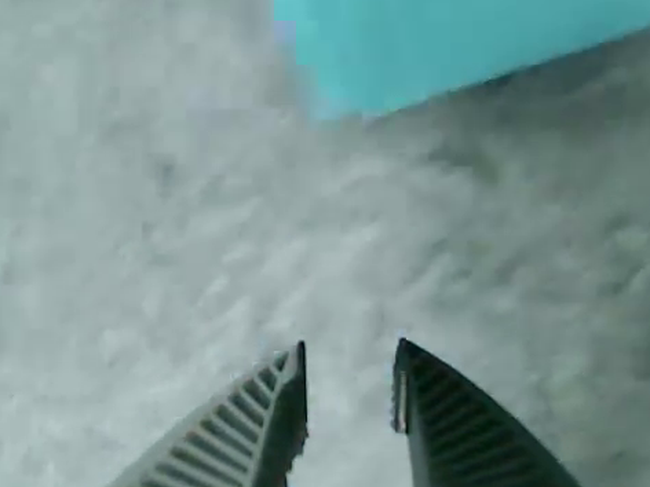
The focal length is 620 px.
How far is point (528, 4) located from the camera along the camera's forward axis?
0.164m

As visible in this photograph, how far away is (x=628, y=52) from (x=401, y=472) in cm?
15.1

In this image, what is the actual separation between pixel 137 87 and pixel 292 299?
0.250 feet

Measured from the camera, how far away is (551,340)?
0.196 metres

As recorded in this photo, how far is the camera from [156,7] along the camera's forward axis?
172mm

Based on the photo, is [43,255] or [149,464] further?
[43,255]

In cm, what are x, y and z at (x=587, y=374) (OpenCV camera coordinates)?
(8.6, 4.3, 19.9)

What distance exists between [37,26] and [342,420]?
149 mm

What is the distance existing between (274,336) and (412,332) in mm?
45

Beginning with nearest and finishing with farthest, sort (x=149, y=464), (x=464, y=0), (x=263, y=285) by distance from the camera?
(x=149, y=464) < (x=464, y=0) < (x=263, y=285)

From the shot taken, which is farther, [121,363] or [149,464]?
[121,363]

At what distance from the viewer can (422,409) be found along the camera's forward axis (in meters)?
0.106

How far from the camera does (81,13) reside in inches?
6.84

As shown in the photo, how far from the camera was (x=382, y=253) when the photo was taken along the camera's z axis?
190 millimetres

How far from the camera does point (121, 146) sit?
0.606 feet

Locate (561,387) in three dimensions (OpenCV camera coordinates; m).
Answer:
(0.078, 0.048, 0.201)

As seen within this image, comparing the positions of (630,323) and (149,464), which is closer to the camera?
(149,464)

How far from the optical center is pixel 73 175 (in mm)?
189

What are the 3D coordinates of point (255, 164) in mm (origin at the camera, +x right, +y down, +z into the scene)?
(-20, -23, 184)

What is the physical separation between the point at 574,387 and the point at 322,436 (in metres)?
0.087

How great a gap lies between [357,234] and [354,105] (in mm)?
38

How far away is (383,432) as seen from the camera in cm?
21.1

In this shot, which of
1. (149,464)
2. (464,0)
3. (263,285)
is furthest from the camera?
(263,285)
